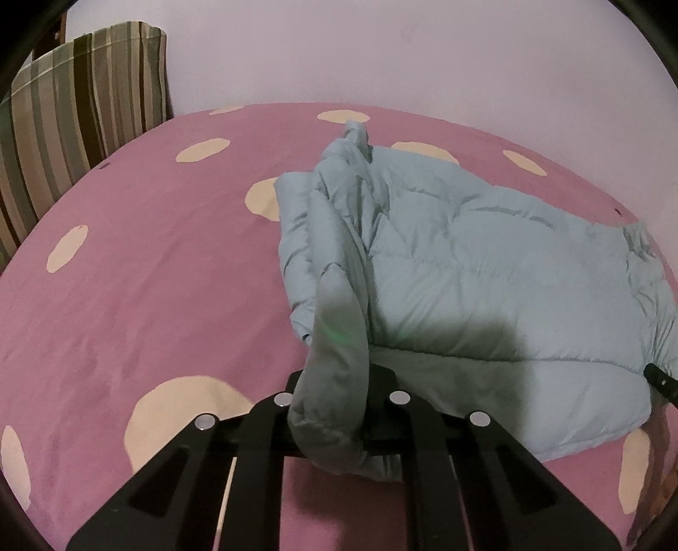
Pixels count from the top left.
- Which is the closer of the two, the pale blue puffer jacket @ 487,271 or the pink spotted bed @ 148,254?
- The pale blue puffer jacket.
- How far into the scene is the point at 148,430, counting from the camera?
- Around 10.4cm.
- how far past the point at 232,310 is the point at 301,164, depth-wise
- Around 13.5cm.
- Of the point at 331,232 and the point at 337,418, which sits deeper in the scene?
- The point at 331,232.
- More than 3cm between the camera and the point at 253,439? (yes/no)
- Yes.
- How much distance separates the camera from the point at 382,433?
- Around 6.8cm.
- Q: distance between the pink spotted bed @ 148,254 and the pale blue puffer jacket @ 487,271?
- Around 29.1cm.
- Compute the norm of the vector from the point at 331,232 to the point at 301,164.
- Around 20.7cm.
